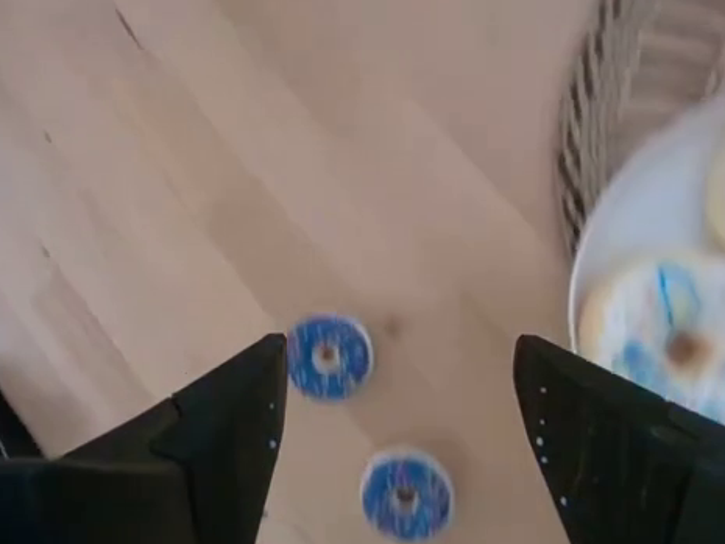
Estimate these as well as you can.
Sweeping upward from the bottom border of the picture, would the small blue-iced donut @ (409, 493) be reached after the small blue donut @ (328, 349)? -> No
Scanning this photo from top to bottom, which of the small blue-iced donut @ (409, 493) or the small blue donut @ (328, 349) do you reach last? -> The small blue-iced donut
